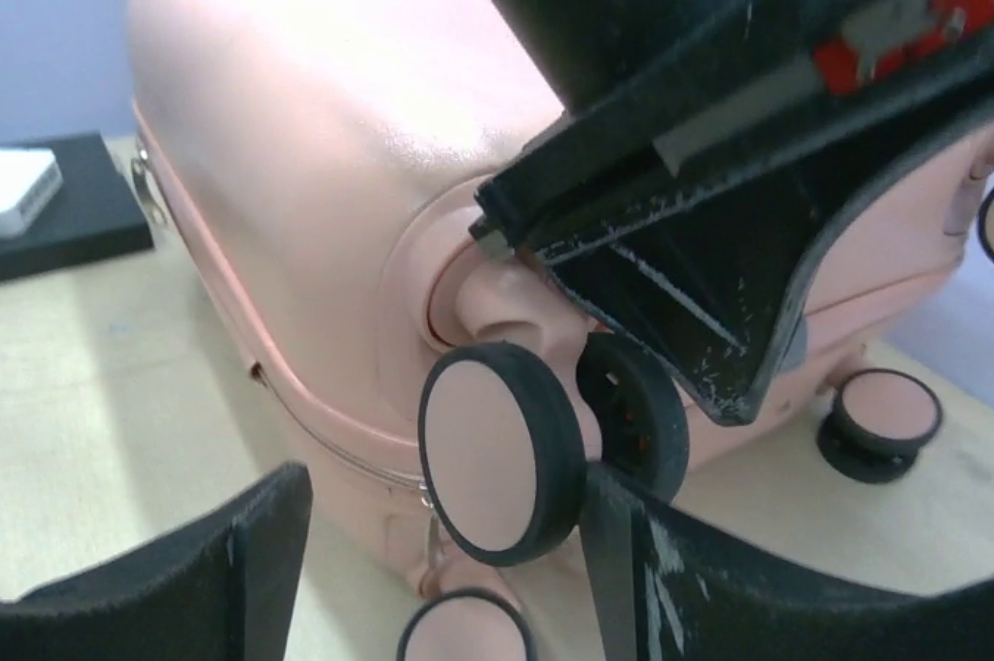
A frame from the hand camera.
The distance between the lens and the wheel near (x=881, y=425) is 14.1 in.
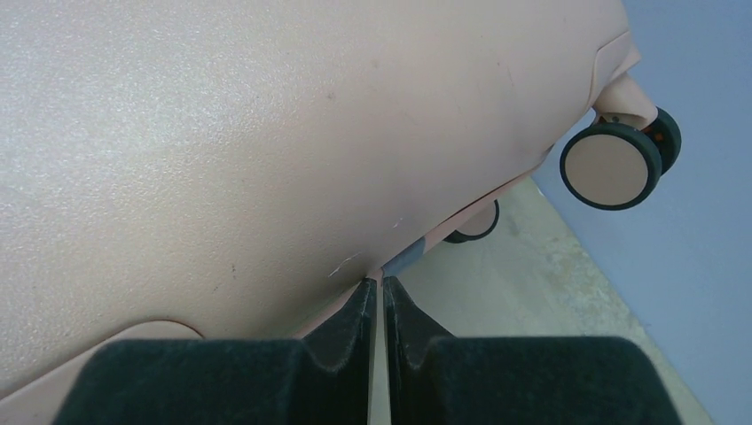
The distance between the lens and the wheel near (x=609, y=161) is 7.9 in.
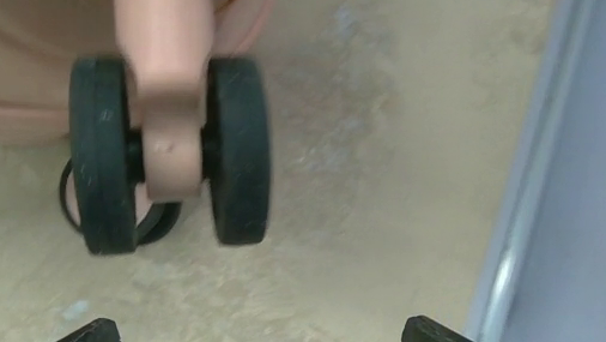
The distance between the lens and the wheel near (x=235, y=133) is 5.3 in.
